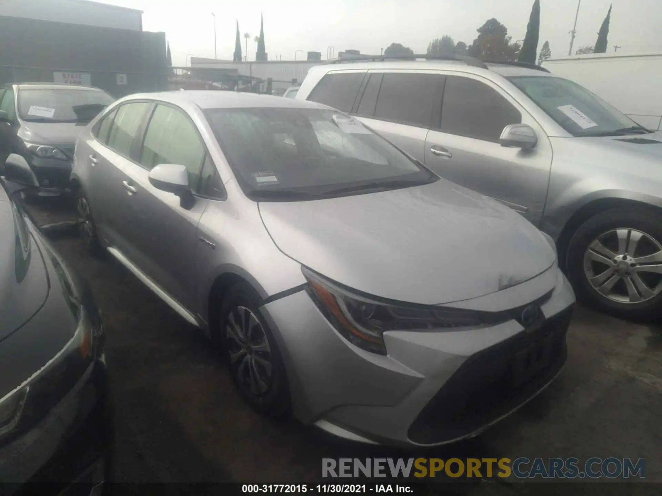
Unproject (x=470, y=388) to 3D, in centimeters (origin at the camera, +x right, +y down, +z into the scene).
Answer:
(56, 56, 190)

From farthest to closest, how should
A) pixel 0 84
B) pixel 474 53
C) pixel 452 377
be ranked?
pixel 474 53, pixel 0 84, pixel 452 377

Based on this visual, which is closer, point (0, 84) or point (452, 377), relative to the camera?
point (452, 377)

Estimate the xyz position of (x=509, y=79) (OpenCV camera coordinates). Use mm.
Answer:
(1568, -1483, 4203)

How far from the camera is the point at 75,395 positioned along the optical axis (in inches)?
56.7

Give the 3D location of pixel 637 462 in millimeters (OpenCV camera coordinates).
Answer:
(1448, 1013, 2254)

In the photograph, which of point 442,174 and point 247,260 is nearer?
point 247,260

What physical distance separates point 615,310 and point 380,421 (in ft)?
8.27

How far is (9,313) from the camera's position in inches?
56.9

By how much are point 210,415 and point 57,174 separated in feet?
14.3

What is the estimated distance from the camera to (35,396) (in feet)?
4.31

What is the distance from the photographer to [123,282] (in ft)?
12.9

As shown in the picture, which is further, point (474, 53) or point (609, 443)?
point (474, 53)

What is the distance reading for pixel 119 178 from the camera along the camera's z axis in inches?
136

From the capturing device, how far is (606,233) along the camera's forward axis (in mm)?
3469

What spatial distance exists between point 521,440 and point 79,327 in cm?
205

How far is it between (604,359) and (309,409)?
6.97ft

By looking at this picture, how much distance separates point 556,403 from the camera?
103 inches

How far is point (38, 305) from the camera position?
154cm

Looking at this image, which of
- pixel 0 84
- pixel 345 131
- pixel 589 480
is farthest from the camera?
pixel 0 84

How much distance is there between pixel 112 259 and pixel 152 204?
163 cm

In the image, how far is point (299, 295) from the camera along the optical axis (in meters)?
1.99

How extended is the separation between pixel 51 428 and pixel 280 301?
0.94 metres
